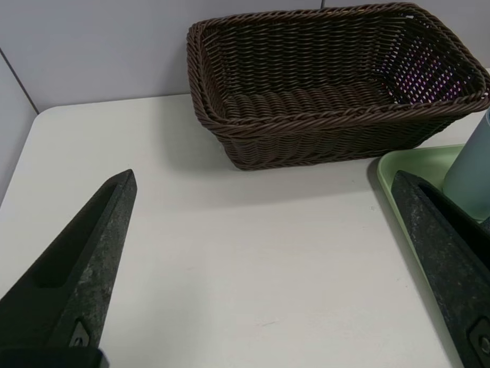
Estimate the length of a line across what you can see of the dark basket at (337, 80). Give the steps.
Physical size: about 29.6 cm
Opposite edges: (192, 97), (485, 69)
Size in the image = sqrt((485 - 192)^2 + (97 - 69)^2) = 294 px
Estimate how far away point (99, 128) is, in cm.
46.0
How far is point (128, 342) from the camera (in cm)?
29.0
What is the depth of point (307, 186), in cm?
38.5
